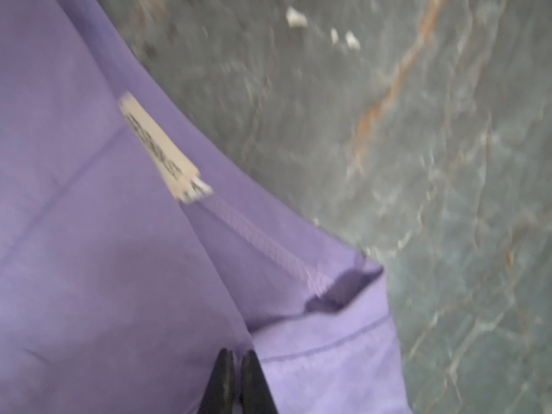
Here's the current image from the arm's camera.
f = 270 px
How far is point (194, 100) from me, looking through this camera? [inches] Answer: 4.0 in
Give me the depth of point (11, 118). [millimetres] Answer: 84 mm
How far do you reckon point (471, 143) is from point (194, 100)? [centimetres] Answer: 11.9 cm
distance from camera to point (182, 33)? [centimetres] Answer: 9.9 cm
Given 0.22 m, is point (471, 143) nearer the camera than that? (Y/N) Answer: Y
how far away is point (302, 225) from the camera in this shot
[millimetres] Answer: 113 mm
